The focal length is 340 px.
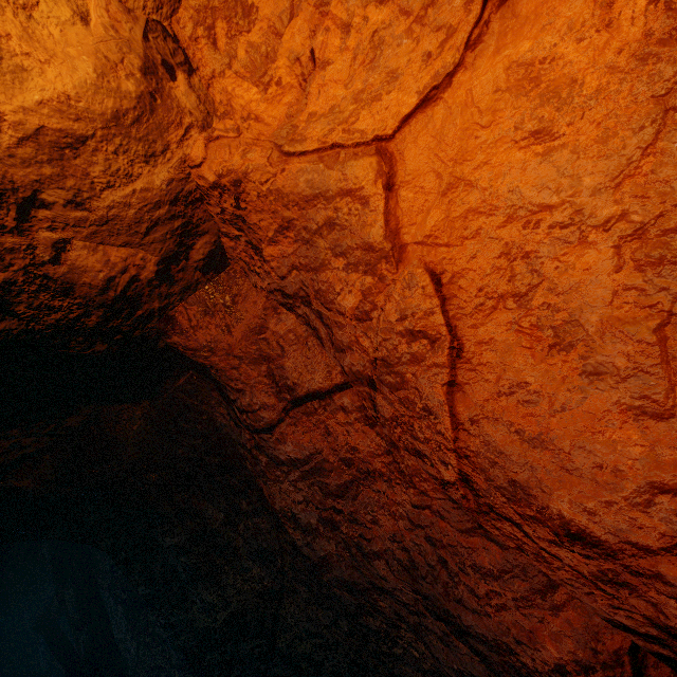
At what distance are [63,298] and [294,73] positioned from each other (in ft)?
5.98

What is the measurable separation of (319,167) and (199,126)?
68cm

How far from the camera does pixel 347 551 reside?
2391mm

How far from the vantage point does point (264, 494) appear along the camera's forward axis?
2.85m

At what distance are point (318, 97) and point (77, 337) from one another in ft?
6.65

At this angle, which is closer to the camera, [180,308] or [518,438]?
[518,438]

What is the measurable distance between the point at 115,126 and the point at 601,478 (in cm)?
255

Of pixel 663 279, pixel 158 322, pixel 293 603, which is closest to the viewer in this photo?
pixel 663 279

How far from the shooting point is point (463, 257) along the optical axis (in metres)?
1.53

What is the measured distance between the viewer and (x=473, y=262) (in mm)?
1521

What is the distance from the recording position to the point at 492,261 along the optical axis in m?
1.49

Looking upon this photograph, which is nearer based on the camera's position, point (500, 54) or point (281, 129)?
point (500, 54)

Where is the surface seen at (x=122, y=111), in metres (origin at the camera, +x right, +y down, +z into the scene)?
(-1.00, -1.05, 1.56)

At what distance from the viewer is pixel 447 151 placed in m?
1.54

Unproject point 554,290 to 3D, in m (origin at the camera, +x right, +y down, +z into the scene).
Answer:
(0.89, -0.20, 1.39)

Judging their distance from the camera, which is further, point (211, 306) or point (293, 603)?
point (293, 603)

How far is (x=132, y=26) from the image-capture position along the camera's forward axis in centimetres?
160

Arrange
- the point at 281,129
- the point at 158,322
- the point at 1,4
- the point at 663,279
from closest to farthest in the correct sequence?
the point at 663,279, the point at 1,4, the point at 281,129, the point at 158,322

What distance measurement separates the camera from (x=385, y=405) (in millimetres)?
1896

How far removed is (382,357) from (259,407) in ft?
3.80

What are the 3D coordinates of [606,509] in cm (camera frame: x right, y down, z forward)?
(99, 63, 125)

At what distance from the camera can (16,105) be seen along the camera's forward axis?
1.36 m

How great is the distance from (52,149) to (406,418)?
6.90 feet
